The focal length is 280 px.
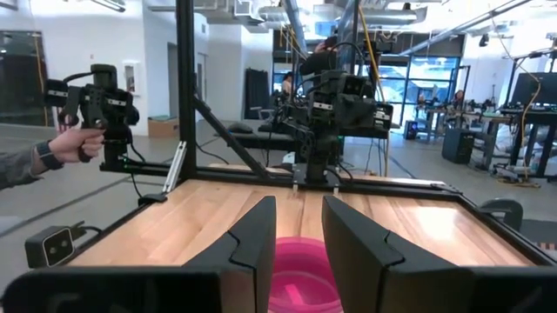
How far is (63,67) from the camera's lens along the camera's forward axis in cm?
509.2

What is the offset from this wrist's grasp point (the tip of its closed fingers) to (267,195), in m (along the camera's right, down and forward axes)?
(-0.032, 0.075, 0.605)

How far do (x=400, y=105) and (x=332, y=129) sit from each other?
16.758ft

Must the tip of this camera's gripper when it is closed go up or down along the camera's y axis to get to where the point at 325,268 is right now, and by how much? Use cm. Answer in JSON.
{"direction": "down", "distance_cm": 11.3}

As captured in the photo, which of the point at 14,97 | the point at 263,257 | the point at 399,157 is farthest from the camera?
the point at 14,97

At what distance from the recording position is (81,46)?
5046 millimetres

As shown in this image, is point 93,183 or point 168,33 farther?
point 168,33

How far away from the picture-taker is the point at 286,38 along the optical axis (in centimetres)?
549.1

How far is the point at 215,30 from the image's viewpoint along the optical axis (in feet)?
18.428

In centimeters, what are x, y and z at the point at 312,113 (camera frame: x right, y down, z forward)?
(7.8, -9.6, 60.3)

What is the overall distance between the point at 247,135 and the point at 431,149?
4.905 m

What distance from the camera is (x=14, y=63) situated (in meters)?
4.843

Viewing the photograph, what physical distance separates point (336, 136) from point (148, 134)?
551.3 cm

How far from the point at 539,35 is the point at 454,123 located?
1.883 metres

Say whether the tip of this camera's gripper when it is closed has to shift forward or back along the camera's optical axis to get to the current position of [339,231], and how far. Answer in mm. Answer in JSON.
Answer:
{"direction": "back", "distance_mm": 23}

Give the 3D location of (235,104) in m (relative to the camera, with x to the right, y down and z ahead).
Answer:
(-0.838, -1.100, 5.794)

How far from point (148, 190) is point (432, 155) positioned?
5081 millimetres

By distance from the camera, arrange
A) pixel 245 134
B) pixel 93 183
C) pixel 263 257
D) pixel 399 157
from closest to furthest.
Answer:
pixel 263 257 → pixel 245 134 → pixel 93 183 → pixel 399 157

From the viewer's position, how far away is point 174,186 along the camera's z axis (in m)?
0.722

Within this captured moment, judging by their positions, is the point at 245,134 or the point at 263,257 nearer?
the point at 263,257

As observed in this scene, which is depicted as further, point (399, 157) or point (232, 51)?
point (232, 51)

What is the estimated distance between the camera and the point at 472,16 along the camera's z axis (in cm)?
476.4

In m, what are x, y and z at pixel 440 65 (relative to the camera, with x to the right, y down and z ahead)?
(2.982, -1.680, 5.059)

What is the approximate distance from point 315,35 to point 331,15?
0.446 metres

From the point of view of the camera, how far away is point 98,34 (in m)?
5.029

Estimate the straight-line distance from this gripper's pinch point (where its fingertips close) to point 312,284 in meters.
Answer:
0.258

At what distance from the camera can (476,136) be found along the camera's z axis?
13.771 feet
